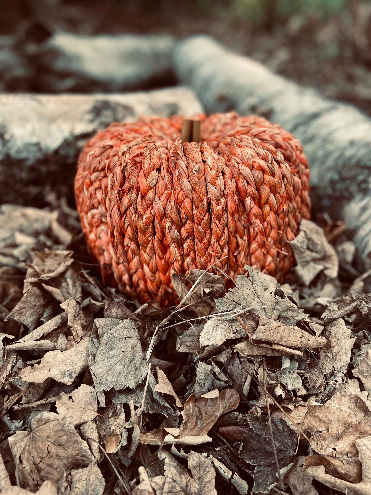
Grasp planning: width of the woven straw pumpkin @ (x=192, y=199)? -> 8.0 inches
